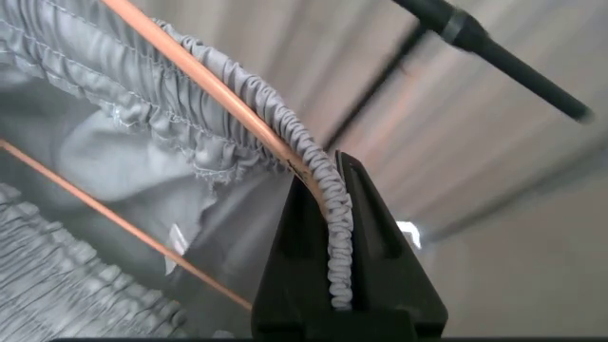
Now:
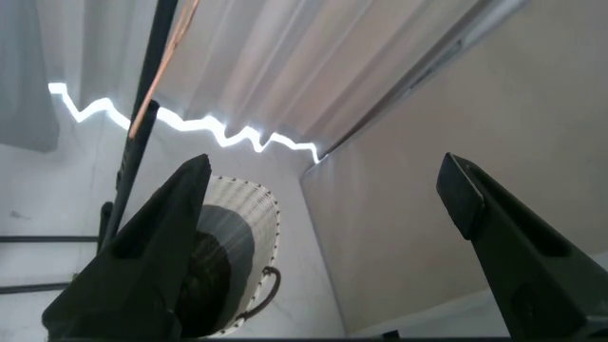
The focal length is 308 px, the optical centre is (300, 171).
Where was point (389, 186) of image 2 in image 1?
[504, 299]
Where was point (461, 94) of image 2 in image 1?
out of view
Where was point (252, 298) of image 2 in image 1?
out of view
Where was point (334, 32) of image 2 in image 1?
[465, 130]
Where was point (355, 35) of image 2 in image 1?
[487, 135]
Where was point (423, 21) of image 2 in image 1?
[569, 131]
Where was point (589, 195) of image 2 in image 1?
out of view
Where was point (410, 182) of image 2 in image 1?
[533, 303]
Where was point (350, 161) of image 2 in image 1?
[459, 258]
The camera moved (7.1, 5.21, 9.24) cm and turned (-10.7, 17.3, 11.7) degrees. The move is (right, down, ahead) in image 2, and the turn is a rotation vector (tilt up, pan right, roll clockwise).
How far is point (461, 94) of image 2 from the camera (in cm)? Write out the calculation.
Same point in image 1: out of view, so can't triangulate
Depth by eye ≈ 108.8 cm
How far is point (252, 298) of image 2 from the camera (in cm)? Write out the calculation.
Same point in image 1: out of view, so can't triangulate
Depth by eye ≈ 68.7 cm
